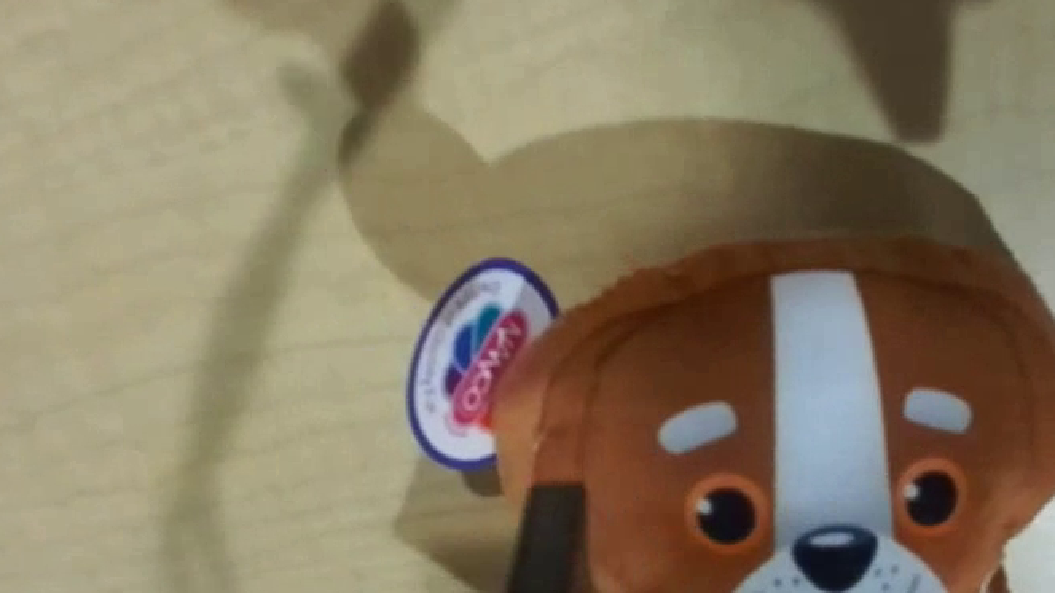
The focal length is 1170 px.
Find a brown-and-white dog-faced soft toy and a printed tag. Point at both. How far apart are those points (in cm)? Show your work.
Brown-and-white dog-faced soft toy: at (800, 400), depth ~ 19.0 cm
Printed tag: at (496, 310), depth ~ 20.3 cm
Gap across the image ~ 5.4 cm
Depth gap = 20.3 - 19.0 = 1.3 cm
Straight-line distance = sqrt(gap across the image**2 + depth gap**2) = sqrt(5.4**2 + 1.3**2) = 5.6 cm
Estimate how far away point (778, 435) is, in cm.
19.0
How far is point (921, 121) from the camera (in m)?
0.22
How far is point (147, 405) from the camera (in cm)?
24.5
